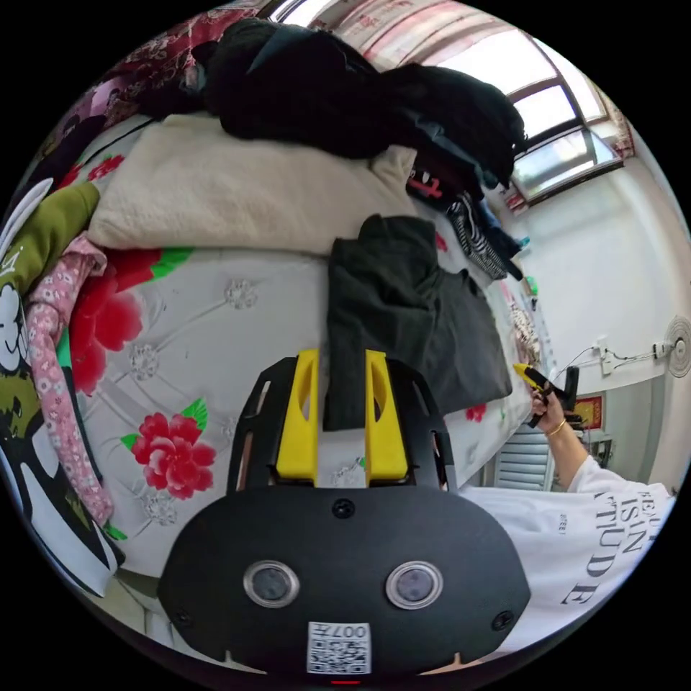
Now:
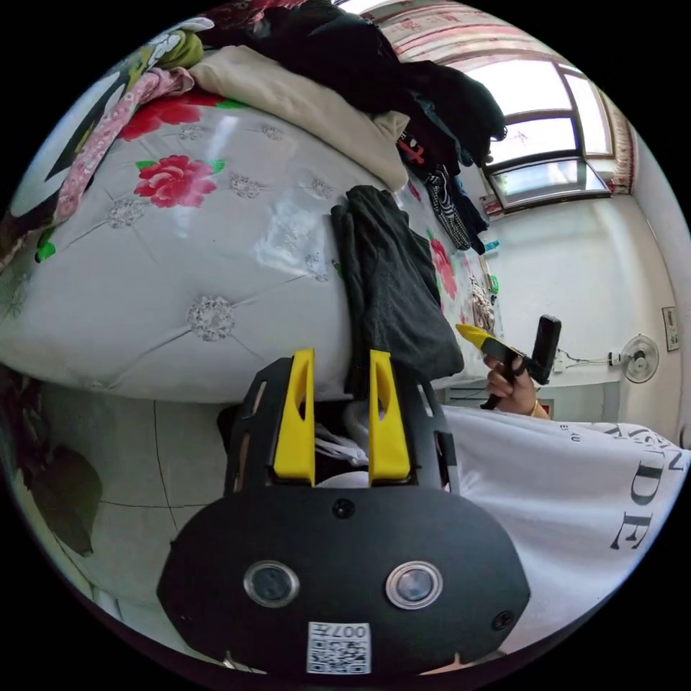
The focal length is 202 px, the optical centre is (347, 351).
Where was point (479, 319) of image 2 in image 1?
[524, 355]
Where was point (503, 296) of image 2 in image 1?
[543, 297]
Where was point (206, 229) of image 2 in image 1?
hidden
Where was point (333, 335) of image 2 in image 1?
hidden
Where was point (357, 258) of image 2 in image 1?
hidden
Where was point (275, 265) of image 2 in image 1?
hidden
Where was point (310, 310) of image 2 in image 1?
hidden
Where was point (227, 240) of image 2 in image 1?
hidden
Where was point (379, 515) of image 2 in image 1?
on the gripper
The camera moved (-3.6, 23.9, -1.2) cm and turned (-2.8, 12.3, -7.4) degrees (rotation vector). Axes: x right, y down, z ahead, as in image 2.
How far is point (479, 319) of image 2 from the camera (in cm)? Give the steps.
In image 1: (524, 355)
Lens distortion: too large to triangulate
Estimated depth ≈ 88.8 cm
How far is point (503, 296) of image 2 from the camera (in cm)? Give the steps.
In image 1: (543, 297)
Lens distortion: too large to triangulate
Estimated depth ≈ 190.6 cm
